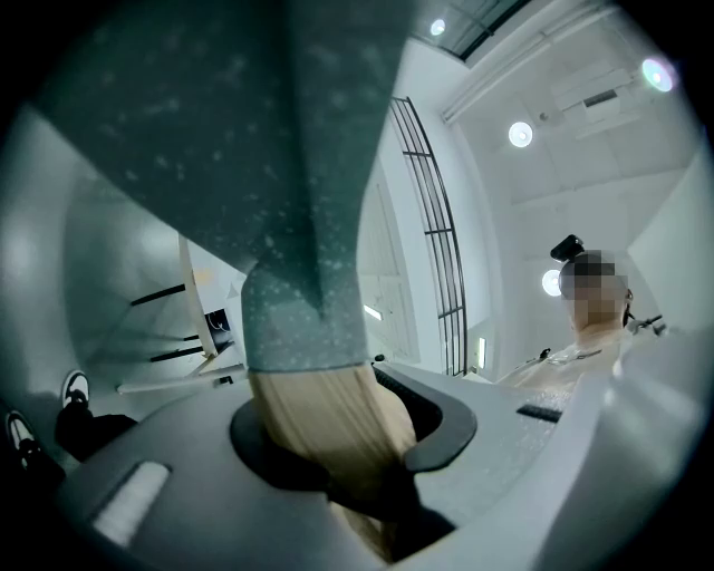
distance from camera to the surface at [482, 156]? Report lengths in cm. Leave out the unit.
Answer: 268.4
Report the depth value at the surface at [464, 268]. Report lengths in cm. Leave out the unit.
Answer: 302.4
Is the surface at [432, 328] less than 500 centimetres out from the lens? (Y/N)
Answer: Y
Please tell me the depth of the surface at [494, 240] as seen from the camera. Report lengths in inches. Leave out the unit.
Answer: 118.9
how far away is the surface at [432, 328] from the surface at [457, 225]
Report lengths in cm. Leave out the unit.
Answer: 207.8
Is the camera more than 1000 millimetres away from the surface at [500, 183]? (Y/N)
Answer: Y
